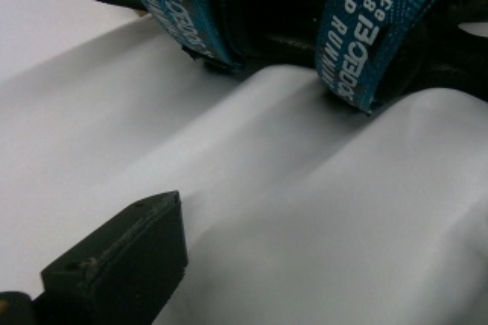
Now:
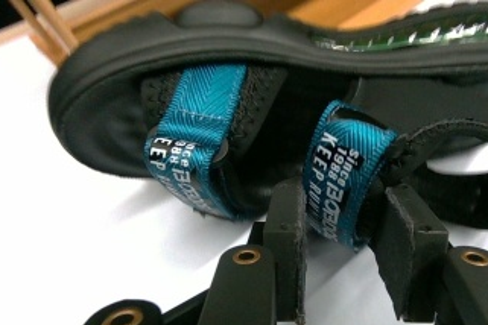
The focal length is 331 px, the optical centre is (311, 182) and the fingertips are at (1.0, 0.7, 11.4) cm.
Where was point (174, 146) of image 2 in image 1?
out of view
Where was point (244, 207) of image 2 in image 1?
[244, 53]
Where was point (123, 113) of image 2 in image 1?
out of view
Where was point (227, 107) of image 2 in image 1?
out of view
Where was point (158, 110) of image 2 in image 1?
out of view
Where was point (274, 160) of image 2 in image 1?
out of view
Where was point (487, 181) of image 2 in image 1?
out of view
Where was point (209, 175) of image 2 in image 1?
out of view
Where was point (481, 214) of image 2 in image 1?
out of view
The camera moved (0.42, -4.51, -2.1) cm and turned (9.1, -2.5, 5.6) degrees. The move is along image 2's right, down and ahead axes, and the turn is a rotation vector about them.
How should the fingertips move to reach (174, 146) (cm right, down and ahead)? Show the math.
In image 1: out of view, so can't triangulate
Depth by eye: about 11.9 cm
Right of the camera = (x - centre x) * depth / focal length = (174 - 311) * 11.9 / 331 = -4.9 cm
Down from the camera = (y - centre y) * depth / focal length = (146 - 182) * 11.9 / 331 = -1.3 cm
From the fingertips = (right, down, depth) - fingertips = (-4.9, -1.3, 11.9) - (1.0, 0.7, 11.4) = (-5.9, -2.0, 0.5) cm
Between the fingers? no
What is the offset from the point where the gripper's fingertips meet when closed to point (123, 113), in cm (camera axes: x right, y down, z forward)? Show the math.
In image 1: out of view, so can't triangulate
Depth by eye: about 12.7 cm
Right of the camera = (x - centre x) * depth / focal length = (123 - 311) * 12.7 / 331 = -7.2 cm
Down from the camera = (y - centre y) * depth / focal length = (113 - 182) * 12.7 / 331 = -2.6 cm
From the fingertips = (right, down, depth) - fingertips = (-7.2, -2.6, 12.7) - (1.0, 0.7, 11.4) = (-8.2, -3.3, 1.3) cm
Between the fingers? no
